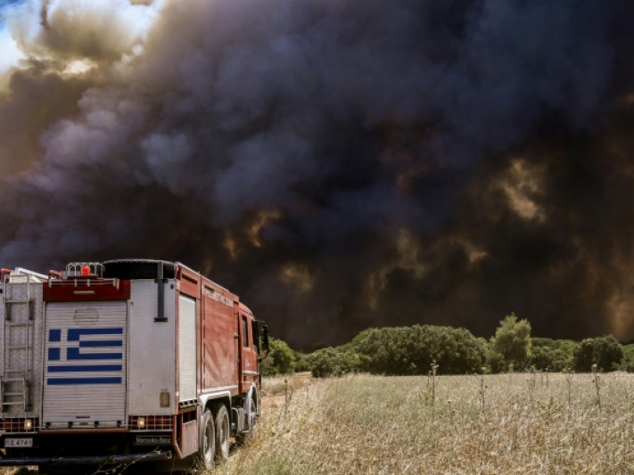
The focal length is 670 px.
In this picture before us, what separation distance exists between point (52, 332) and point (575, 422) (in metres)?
10.9

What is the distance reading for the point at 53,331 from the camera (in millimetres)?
11294

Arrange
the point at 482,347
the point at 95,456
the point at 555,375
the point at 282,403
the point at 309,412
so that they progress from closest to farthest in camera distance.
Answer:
the point at 95,456, the point at 309,412, the point at 282,403, the point at 555,375, the point at 482,347

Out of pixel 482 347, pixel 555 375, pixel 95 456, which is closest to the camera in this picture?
pixel 95 456

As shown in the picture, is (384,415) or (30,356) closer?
(30,356)

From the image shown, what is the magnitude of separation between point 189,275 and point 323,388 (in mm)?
21497

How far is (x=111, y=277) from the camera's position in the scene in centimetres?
1165

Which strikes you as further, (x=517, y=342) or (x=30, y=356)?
(x=517, y=342)

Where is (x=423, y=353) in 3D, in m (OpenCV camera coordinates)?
(10.24, 11.19, 64.42)

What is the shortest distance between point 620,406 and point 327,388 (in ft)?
50.8

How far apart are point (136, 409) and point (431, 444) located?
5432 millimetres

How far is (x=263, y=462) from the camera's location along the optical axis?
416 inches

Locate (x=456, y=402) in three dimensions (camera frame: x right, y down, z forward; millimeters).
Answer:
(4186, 4964, 20059)

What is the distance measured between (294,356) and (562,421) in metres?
56.6

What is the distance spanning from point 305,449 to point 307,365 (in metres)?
62.5

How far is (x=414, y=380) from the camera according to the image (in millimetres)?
39132

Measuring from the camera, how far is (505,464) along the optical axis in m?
10.4

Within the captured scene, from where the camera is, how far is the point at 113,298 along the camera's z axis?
11.2 meters

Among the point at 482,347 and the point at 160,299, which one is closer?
the point at 160,299

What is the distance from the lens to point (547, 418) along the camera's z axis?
611 inches

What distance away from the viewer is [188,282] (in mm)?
12024

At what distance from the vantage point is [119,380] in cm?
1112

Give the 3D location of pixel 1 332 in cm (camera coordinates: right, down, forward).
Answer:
(-527, 160, 1136)
